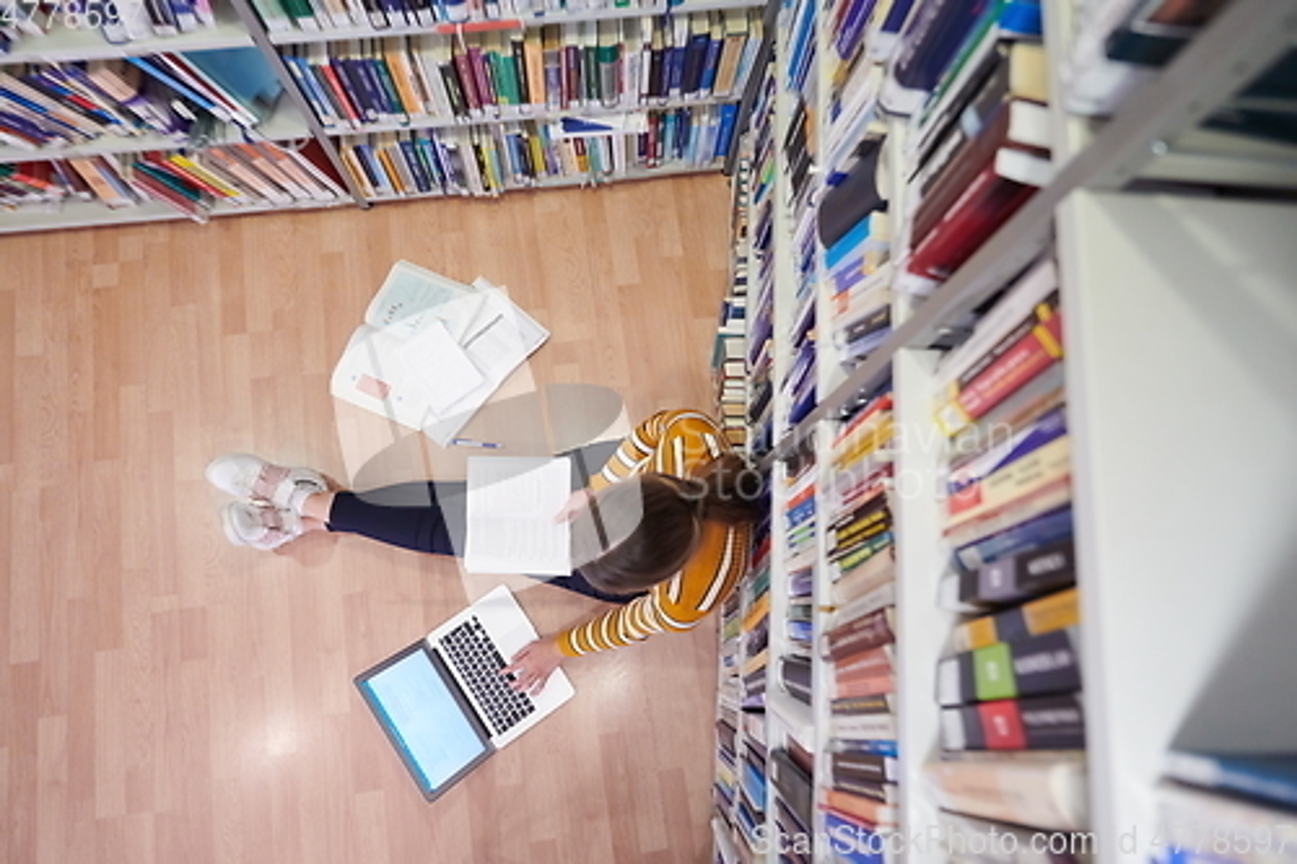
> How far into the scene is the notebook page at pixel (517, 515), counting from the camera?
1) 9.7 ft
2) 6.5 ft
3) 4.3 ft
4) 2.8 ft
2
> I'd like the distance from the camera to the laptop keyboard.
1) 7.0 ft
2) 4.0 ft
1
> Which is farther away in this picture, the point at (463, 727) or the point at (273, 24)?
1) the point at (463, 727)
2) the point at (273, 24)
1
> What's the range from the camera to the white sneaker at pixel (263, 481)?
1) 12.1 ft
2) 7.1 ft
2
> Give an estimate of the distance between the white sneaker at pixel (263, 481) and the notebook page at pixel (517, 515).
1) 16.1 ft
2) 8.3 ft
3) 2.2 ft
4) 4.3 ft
3
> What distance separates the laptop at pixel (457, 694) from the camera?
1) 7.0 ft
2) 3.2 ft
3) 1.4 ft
1
